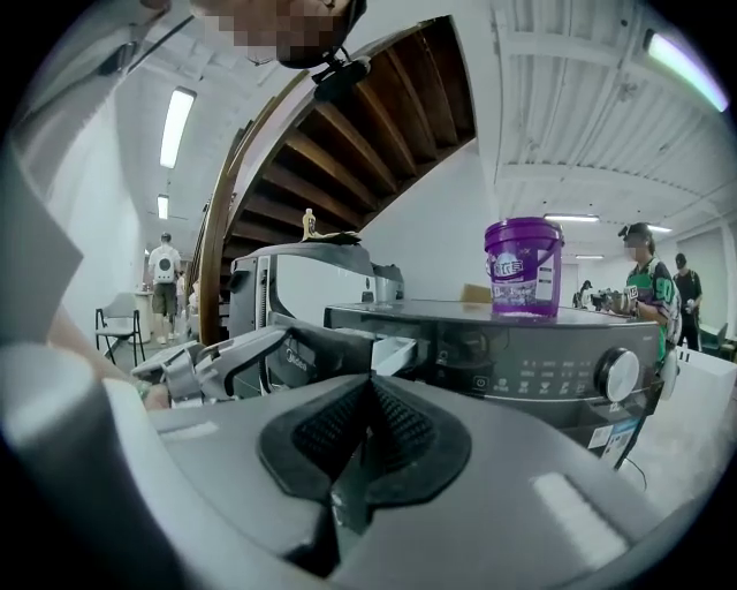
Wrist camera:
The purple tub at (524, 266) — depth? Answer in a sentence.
The range from the camera to the purple tub at (524, 266) is 0.8 ft.
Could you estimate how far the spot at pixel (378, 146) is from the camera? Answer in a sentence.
The z-distance from the camera to the spot at pixel (378, 146) is 4.0 ft.
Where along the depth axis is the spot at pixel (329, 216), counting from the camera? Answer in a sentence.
The z-distance from the camera to the spot at pixel (329, 216) is 5.4 ft.
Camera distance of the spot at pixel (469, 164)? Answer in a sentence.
The camera sees the spot at pixel (469, 164) at a depth of 4.5 ft.
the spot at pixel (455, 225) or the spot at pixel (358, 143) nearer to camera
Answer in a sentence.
Of the two, the spot at pixel (455, 225) and the spot at pixel (358, 143), the one nearest the camera is the spot at pixel (358, 143).
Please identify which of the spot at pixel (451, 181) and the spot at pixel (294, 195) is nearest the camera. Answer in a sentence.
Between the spot at pixel (451, 181) and the spot at pixel (294, 195), the one closer to the camera is the spot at pixel (294, 195).
